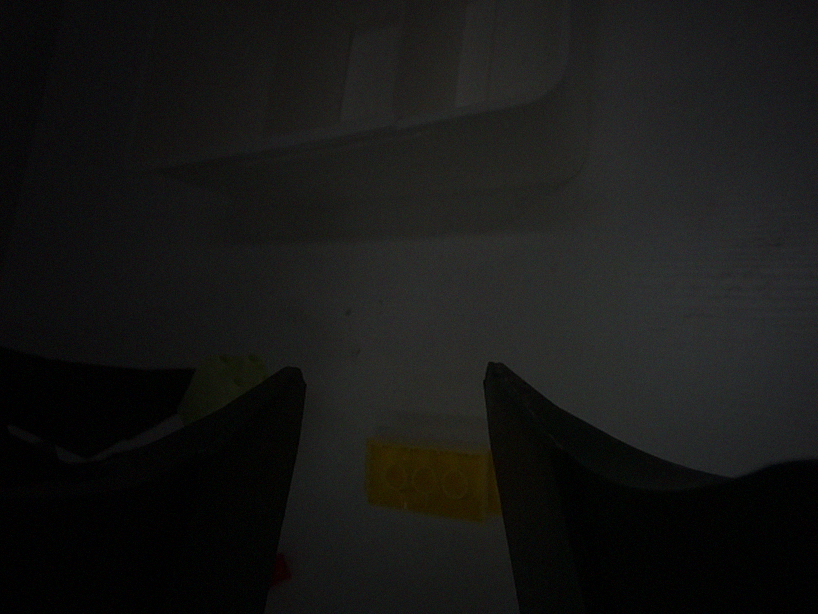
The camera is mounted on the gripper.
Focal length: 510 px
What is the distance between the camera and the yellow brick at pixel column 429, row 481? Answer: about 0.236 m
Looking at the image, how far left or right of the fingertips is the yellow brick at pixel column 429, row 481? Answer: right: 0.014 m
